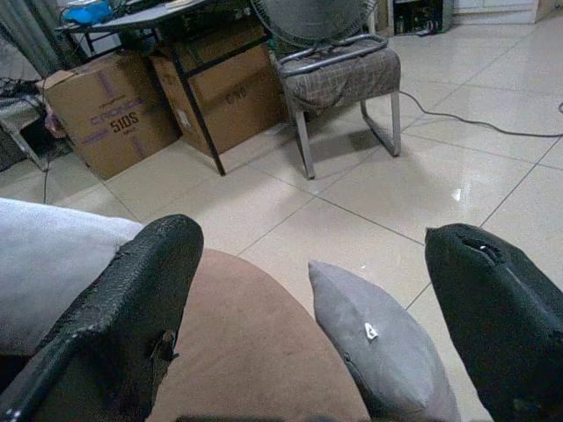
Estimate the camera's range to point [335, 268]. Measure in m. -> 0.609m.
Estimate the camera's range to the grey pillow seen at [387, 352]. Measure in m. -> 0.468m.
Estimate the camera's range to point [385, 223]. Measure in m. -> 1.163m.
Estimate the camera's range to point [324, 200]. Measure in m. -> 1.329m.
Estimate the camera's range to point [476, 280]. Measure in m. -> 0.077m.
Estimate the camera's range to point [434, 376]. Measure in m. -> 0.465m.
